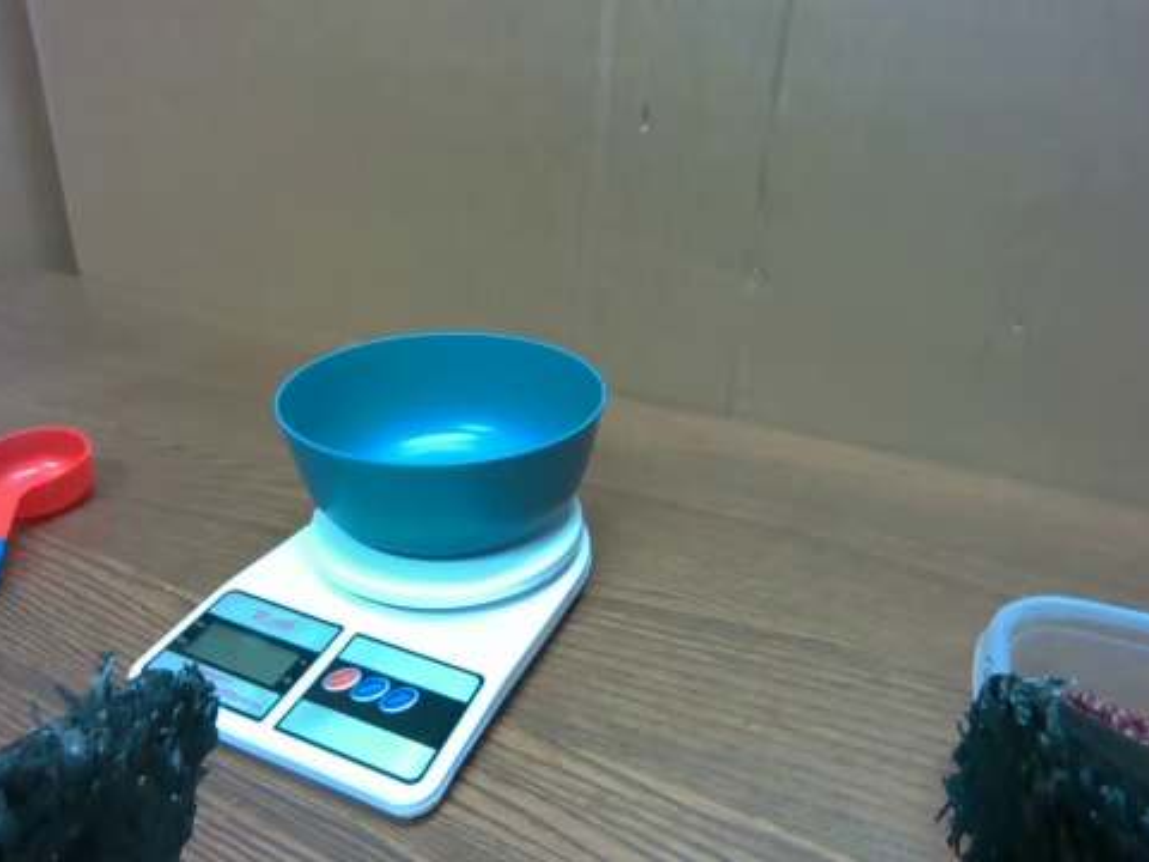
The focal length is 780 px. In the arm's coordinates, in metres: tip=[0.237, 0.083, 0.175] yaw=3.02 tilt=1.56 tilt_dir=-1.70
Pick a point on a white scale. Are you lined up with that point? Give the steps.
White scale: pixel (365, 647)
Going straight down, the gripper lands: below the image
Offset right in the image ≈ -0.092 m
Offset up in the image ≈ 0.196 m
Image right, in the arm's axes = (cos(yaw), sin(yaw)) = (cos(3.02), sin(3.02)) = (-0.993, 0.121)
Image up, in the arm's axes = (-sin(yaw), cos(yaw)) = (-0.121, -0.993)
Move = offset right × image right + offset up × image up = -0.092 × (-0.993, 0.121) + 0.196 × (-0.121, -0.993) = (0.068, -0.206) m
Goal = tip + move = (0.237, 0.083) + (0.068, -0.206) = (0.305, -0.123) m
Length of the move = √(0.068² + (-0.206)²) = 0.217 m
Lined up (within 0.02 m)? 0.217 ≥ 0.02, so no
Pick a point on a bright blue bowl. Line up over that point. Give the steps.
Bright blue bowl: pixel (439, 420)
Going straight down, the gripper lands: below the image
Offset right in the image ≈ -0.089 m
Offset up in the image ≈ 0.363 m
Image right, in the arm's axes = (cos(yaw), sin(yaw)) = (cos(3.02), sin(3.02)) = (-0.993, 0.121)
Image up, in the arm's axes = (-sin(yaw), cos(yaw)) = (-0.121, -0.993)
Move = offset right × image right + offset up × image up = -0.089 × (-0.993, 0.121) + 0.363 × (-0.121, -0.993) = (0.044, -0.371) m
Goal = tip + move = (0.237, 0.083) + (0.044, -0.371) = (0.281, -0.288) m
Length of the move = √(0.044² + (-0.371)²) = 0.374 m
Already lined up (within 0.02 m)? 0.374 ≥ 0.02, so no
